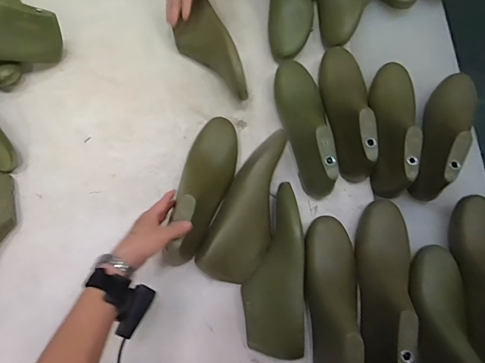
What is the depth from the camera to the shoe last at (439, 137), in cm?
59.6
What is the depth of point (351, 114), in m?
0.560
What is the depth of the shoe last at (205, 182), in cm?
56.3
